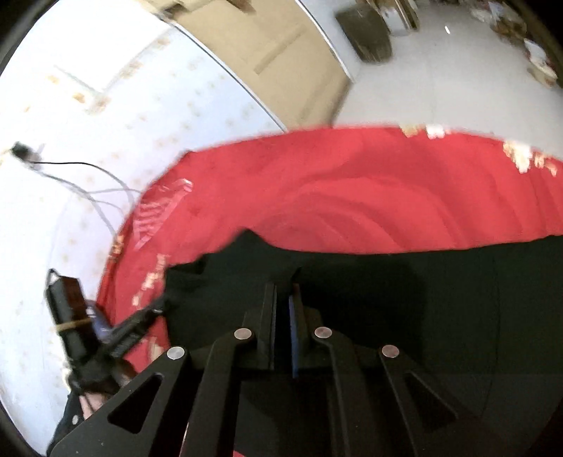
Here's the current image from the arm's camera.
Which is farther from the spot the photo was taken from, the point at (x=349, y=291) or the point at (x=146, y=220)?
the point at (x=146, y=220)

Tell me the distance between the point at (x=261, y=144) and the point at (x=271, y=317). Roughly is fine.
12 in

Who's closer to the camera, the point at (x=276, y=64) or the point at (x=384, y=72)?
the point at (x=276, y=64)

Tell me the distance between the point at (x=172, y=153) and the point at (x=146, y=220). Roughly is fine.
10 in

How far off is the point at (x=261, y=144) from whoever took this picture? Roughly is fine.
13 in

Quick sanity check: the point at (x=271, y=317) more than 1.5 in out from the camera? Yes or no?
yes

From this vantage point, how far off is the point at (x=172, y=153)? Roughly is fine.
23 in

